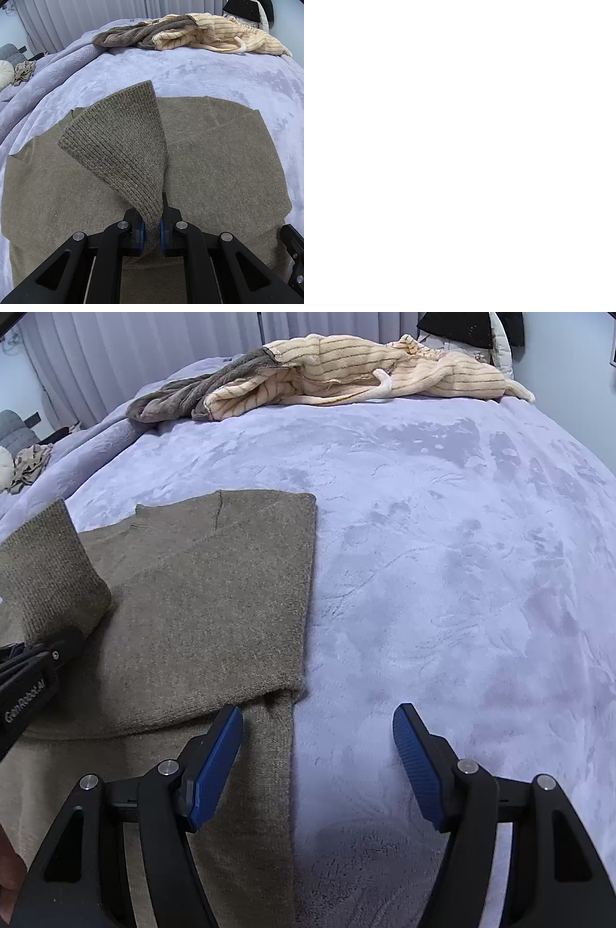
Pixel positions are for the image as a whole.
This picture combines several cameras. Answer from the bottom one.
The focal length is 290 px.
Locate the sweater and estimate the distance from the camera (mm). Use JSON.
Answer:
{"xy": [211, 606], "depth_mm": 171}

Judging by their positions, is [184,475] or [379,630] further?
[184,475]

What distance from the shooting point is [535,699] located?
0.124m

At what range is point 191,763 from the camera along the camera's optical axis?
7.5cm

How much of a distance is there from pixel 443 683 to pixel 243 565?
5.49 inches

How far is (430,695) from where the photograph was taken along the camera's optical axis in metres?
0.137

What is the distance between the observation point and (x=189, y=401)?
1.254 feet

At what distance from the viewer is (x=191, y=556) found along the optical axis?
20.3cm

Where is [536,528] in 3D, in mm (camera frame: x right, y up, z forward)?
(196, 83, 186)

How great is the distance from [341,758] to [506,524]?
0.221 metres

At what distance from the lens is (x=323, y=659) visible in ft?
0.514

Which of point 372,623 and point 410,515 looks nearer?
point 372,623

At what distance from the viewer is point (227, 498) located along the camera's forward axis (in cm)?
23.4

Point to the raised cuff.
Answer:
[49,568]

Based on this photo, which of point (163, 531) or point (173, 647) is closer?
point (173, 647)

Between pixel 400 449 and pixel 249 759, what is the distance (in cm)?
30.5

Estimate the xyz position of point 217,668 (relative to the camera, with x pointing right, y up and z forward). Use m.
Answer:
(-0.046, -0.024, 0.142)

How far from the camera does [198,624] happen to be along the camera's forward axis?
16.4 cm

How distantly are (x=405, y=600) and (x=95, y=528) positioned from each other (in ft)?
1.150
